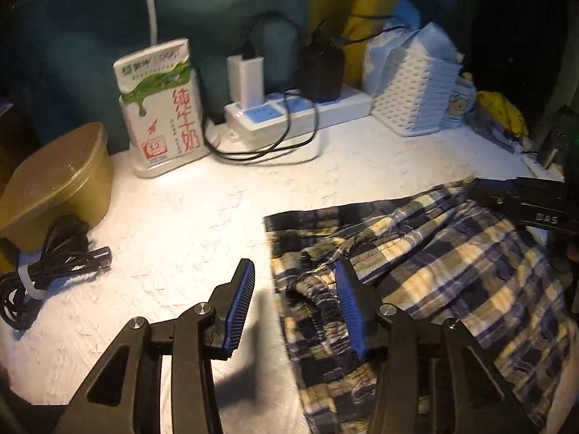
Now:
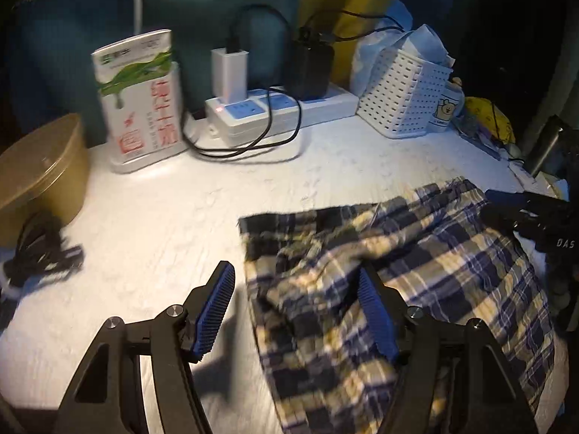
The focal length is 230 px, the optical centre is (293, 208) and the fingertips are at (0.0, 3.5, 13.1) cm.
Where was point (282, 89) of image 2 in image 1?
[298, 93]
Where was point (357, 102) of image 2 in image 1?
[371, 102]
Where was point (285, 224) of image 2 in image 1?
[308, 221]
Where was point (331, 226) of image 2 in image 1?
[352, 222]
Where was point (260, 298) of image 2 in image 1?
[289, 290]
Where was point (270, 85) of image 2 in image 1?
[286, 90]
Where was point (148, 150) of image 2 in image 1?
[172, 155]
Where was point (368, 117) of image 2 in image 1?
[382, 116]
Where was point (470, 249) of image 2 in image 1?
[485, 240]
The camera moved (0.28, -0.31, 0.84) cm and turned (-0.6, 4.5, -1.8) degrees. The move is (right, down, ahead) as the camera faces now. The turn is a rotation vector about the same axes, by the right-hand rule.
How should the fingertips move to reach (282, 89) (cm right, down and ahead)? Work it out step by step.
Same point in image 1: (298, 93)
Lens distortion: too large to triangulate
Depth: about 24.4 cm
Right of the camera: about -1.4 cm
Down from the camera: about -13.8 cm
From the fingertips = (right, down, depth) - fingertips = (-1.4, -13.8, 24.4) - (0.0, 3.5, 13.1) = (-1.4, -17.3, 11.3) cm
Between the fingers? no
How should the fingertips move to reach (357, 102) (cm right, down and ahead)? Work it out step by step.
Same point in image 1: (371, 102)
Lens distortion: too large to triangulate
Depth: about 27.9 cm
Right of the camera: about 8.6 cm
Down from the camera: about -14.2 cm
From the fingertips = (right, down, depth) - fingertips = (8.6, -14.2, 27.9) - (0.0, 3.5, 13.1) = (8.6, -17.7, 14.8) cm
Between the fingers? no
